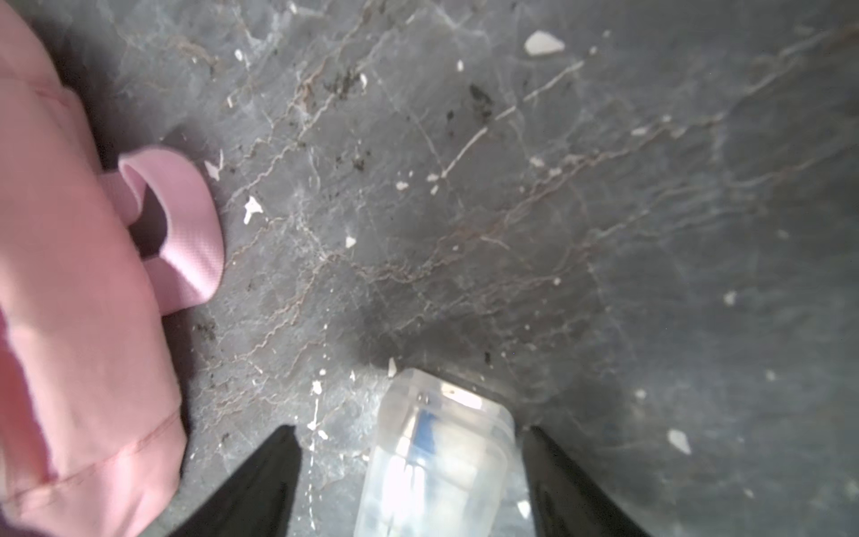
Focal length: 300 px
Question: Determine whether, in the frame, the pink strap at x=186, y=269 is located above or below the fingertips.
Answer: The pink strap at x=186, y=269 appears above the fingertips in the frame.

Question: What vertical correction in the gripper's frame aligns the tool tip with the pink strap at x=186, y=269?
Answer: It's 30 millimetres up.

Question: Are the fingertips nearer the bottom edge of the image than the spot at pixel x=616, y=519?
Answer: No.

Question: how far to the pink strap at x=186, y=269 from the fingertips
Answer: About 111 millimetres.

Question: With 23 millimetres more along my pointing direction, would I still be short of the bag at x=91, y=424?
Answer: No.

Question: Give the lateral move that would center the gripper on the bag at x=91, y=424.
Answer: Close to 115 millimetres left.

